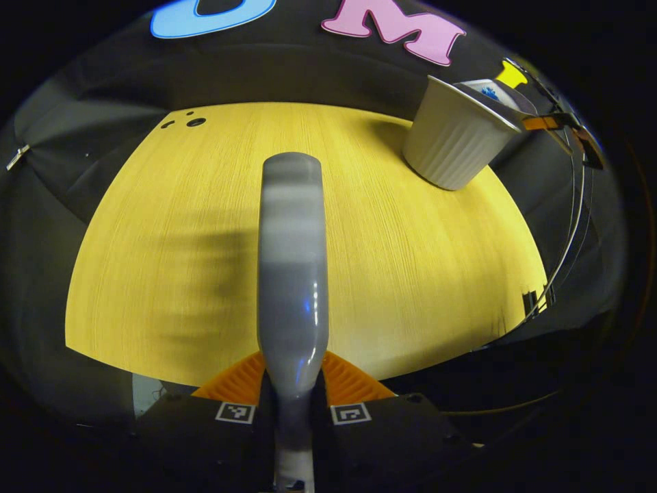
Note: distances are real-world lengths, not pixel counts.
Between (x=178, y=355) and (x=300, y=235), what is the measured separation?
24.8cm

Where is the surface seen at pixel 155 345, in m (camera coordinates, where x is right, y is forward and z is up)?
(-0.219, 0.191, -0.149)

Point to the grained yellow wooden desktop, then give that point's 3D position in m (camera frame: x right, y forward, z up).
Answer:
[406,260], at (0.120, 0.322, -0.024)

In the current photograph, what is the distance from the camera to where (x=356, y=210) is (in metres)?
0.34

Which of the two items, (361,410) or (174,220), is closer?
(361,410)

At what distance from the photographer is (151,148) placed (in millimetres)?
341

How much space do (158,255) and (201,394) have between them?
10.62 inches

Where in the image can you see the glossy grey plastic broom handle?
(291, 274)

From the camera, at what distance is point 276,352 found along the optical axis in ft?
0.30

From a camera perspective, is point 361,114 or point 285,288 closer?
point 285,288

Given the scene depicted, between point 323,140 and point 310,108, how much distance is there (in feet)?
0.64

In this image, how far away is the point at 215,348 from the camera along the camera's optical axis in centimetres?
21.2

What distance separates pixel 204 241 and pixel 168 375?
223 millimetres

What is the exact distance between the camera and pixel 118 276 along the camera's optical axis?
0.21m

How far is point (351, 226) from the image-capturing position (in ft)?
1.08

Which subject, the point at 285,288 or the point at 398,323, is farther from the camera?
the point at 398,323

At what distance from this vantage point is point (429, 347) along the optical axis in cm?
26.6

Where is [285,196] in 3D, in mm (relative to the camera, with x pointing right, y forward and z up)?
(-23, 117, 32)

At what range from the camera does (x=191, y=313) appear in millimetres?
224

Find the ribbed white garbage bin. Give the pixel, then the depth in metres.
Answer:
(454,141), 0.312 metres
